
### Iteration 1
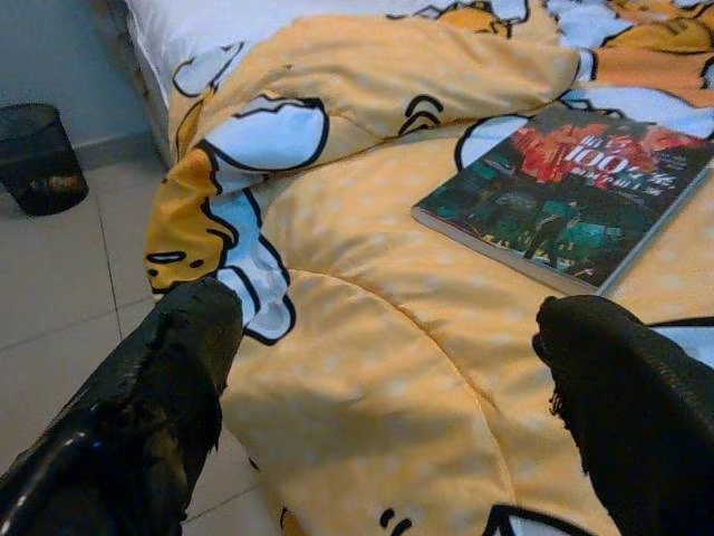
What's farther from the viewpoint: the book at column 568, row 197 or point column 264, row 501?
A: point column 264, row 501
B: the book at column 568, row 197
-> A
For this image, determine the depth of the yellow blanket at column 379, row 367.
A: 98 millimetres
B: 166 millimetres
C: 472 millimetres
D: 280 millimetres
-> D
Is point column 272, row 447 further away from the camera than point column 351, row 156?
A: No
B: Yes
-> A

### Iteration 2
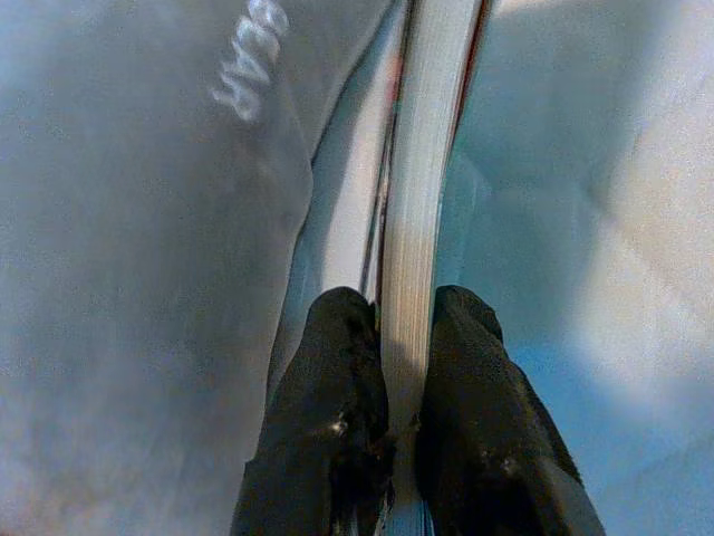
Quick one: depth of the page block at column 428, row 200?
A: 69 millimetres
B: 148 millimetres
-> A
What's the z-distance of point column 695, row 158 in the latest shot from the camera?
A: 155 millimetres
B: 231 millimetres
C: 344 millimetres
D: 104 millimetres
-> A
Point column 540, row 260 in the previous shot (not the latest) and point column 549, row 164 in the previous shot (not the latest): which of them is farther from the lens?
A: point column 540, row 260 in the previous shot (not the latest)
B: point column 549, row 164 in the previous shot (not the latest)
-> B
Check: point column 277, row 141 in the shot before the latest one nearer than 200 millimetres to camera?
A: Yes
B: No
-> B
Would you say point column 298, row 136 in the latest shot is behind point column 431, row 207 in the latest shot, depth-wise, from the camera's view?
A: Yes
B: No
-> A
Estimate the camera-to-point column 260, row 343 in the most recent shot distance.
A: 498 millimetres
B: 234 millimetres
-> B
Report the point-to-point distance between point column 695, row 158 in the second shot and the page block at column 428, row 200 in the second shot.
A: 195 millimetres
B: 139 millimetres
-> B
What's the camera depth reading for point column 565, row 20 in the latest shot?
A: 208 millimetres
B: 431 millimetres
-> A
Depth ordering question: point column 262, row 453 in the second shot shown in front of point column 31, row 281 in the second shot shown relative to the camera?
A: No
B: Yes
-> B
